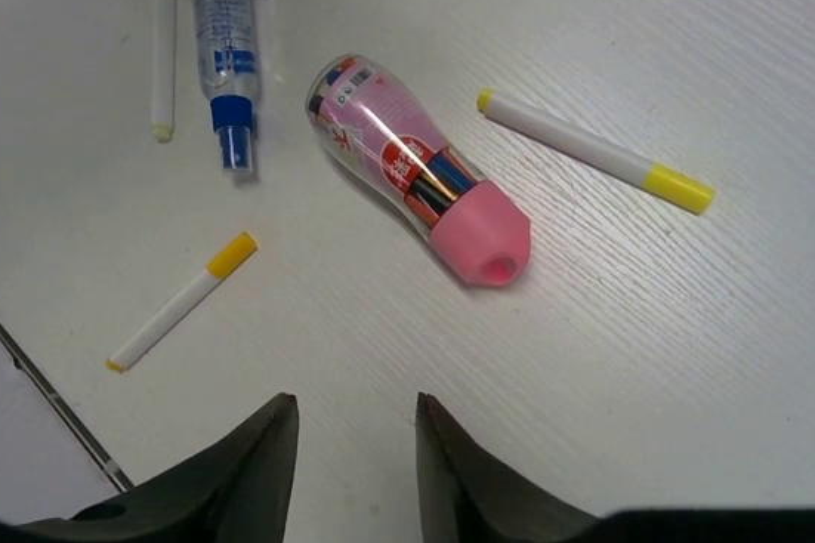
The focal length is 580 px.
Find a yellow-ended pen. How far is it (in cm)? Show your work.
Location: (536, 123)
Edges: (478, 97), (709, 203)
Span in pixels = sqrt((709 - 478)^2 + (203 - 97)^2) = 254 px
Physical span: about 12.2 cm
Distance = focal length * physical span / span in pixels = 580 * 12.2 / 254 = 27.9 cm
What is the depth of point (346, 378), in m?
0.322
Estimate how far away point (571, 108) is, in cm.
28.7
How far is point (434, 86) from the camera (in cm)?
30.7
